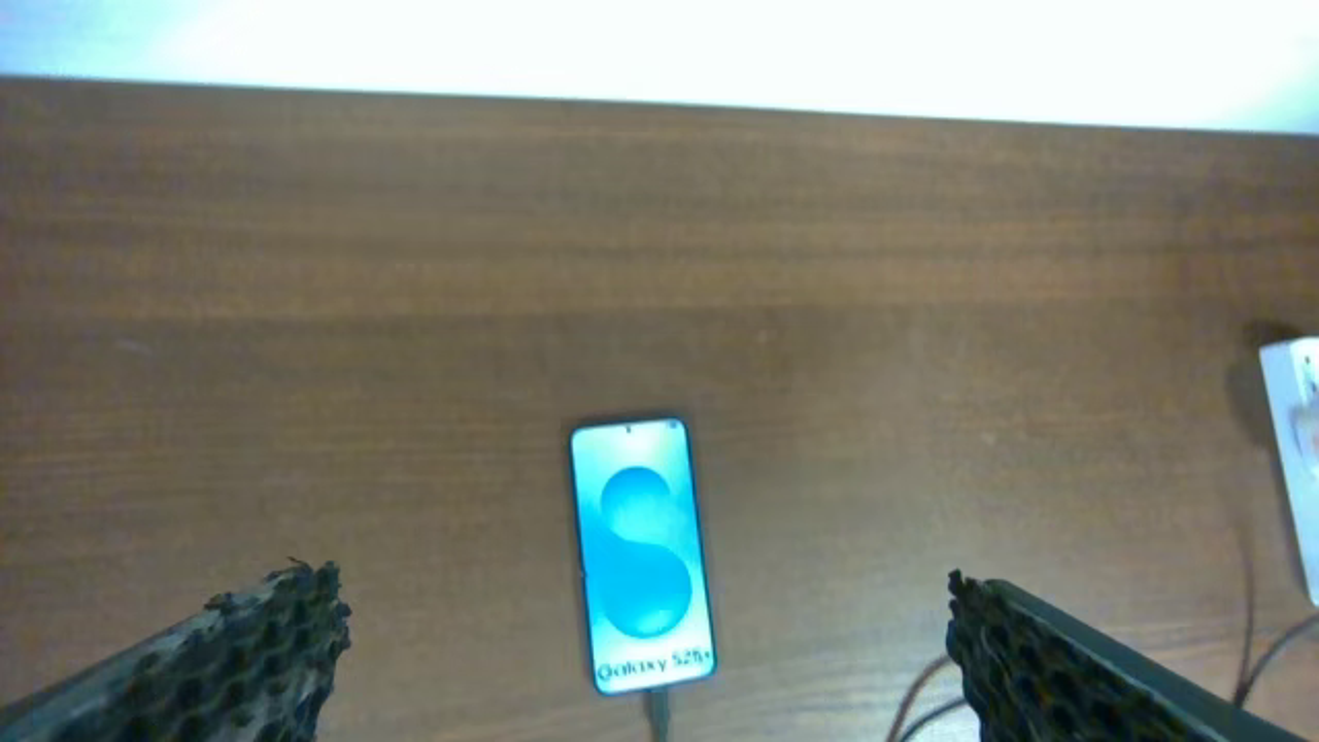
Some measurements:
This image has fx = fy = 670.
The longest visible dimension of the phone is sixteen centimetres.
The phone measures seven centimetres across.
